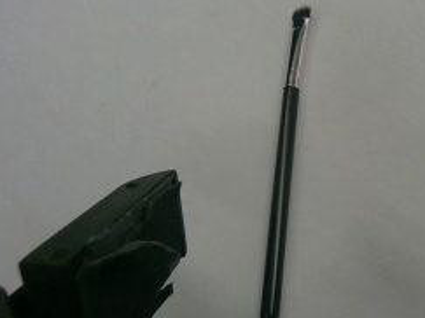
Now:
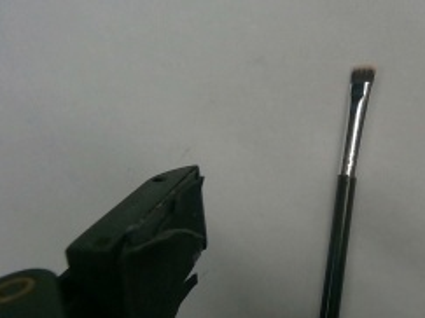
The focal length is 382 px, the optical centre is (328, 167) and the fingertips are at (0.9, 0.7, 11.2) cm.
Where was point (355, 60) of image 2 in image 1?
[297, 4]
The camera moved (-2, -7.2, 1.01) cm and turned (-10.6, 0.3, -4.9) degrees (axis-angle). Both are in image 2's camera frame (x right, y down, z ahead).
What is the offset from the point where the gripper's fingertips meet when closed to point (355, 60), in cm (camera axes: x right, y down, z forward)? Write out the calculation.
Match in image 1: (297, 4)
Lens distortion: small
With the camera's turn undone = (297, 4) rotated by (10.6, -0.3, 4.9) degrees = (310, -90)
Disparity in y = -90 - 60 = -150 px
Pixels from centre = -90 - 167 = -257 px
Depth = (focal length · move down - pixels from centre · move ahead) / disparity = (382 · (-7.2) - (-257) · 1.01) / (-150) = (-2750.4 - (-259.57)) / (-150) = -2490.83 / (-150) = 16.6 cm
Right of the camera = (x - centre x) · depth / focal length = (355 - 328) · 16.6 / 382 = 1.2 cm
Down from the camera = (y - centre y) · depth / focal length = (60 - 167) · 16.6 / 382 = -4.6 cm
Offset = (right, down, depth) - fingertips = (1.2, -4.6, 16.6) - (0.9, 0.7, 11.2) = (0.3, -5.3, 5.4) cm
Between the fingers? no
